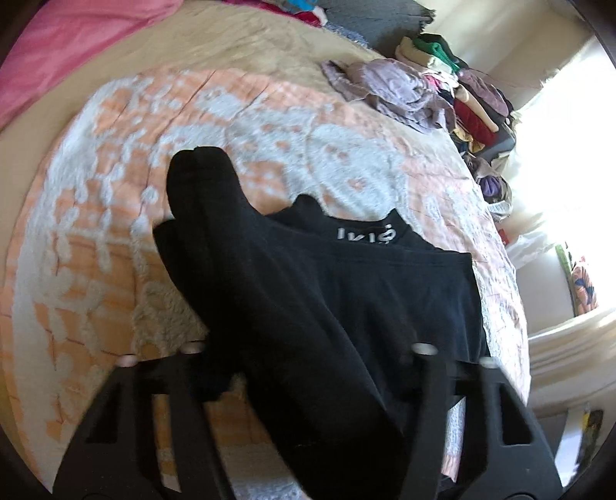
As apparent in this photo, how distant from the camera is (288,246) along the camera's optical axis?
19.1 cm

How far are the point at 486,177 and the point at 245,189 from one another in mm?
1625

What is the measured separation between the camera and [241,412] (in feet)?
0.448

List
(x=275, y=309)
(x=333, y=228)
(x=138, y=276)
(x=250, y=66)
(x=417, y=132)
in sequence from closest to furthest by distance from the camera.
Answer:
1. (x=275, y=309)
2. (x=138, y=276)
3. (x=333, y=228)
4. (x=250, y=66)
5. (x=417, y=132)

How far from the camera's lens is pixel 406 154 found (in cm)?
44.5

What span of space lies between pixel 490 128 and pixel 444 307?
178.9 cm

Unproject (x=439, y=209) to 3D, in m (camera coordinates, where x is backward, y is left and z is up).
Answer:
(-0.403, -0.252, 0.070)

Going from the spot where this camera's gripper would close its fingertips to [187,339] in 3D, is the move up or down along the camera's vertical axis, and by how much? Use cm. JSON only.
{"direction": "down", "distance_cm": 3.2}

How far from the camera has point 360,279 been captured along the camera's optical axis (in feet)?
0.712

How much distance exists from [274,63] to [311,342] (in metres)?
0.556

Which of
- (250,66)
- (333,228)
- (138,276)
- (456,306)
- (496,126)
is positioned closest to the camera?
(138,276)

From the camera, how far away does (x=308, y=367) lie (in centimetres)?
8.4

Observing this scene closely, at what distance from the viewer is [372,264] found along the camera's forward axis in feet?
0.768

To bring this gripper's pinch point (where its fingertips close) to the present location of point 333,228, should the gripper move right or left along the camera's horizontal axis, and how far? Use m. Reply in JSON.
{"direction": "right", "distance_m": 0.025}

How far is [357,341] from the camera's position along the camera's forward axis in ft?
0.593

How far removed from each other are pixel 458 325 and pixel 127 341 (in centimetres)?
33.9

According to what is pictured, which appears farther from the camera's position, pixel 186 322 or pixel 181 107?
pixel 181 107

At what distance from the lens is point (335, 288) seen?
19.7cm

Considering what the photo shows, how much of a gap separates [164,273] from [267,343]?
11.1 centimetres

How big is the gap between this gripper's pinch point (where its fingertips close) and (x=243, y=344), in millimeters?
45

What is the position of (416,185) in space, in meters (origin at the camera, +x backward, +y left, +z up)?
(-0.389, -0.198, 0.109)

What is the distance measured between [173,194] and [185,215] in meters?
0.017

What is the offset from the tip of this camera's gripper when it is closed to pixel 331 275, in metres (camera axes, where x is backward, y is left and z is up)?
(-0.071, -0.021, 0.009)

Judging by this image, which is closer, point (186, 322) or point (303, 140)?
point (186, 322)

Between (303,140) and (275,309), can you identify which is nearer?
(275,309)

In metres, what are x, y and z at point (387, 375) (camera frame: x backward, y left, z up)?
(-0.173, -0.068, -0.112)

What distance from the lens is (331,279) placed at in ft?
0.655
